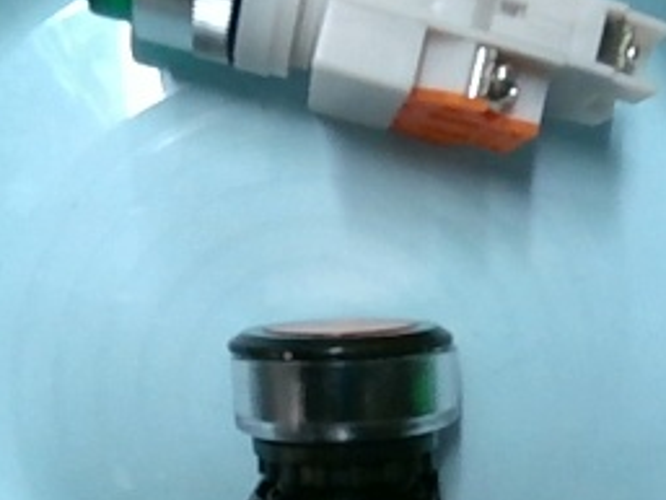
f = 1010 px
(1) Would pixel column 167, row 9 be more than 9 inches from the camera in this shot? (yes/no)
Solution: No
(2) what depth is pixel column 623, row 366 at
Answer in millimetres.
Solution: 175
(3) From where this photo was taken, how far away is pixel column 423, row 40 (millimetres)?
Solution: 141
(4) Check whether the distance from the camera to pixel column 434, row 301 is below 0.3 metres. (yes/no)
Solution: Yes
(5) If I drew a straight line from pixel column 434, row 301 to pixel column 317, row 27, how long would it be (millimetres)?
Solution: 52
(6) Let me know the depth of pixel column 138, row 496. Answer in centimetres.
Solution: 17.1
